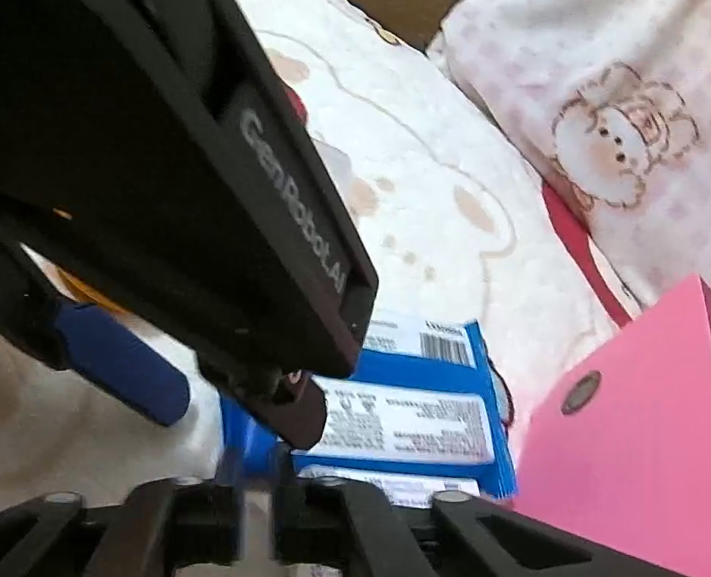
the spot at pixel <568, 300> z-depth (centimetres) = 35.6
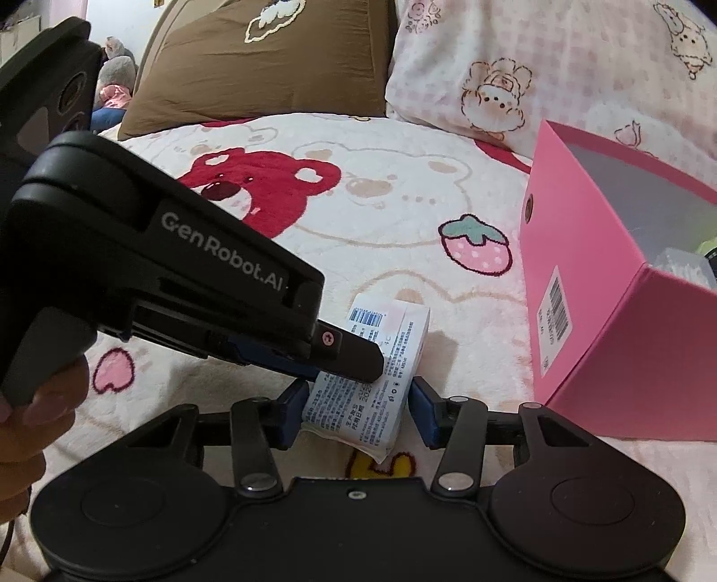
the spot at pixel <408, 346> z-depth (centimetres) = 13.6
